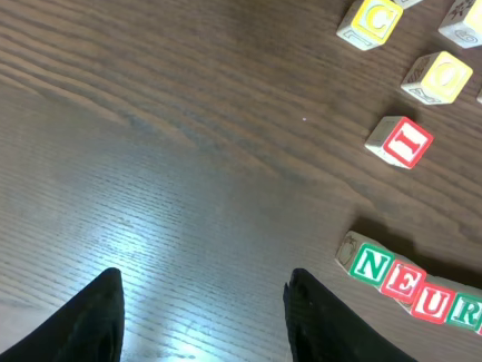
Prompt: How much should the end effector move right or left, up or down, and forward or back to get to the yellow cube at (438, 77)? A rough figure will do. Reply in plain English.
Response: Travel 18 cm right, 1 cm up and 20 cm forward.

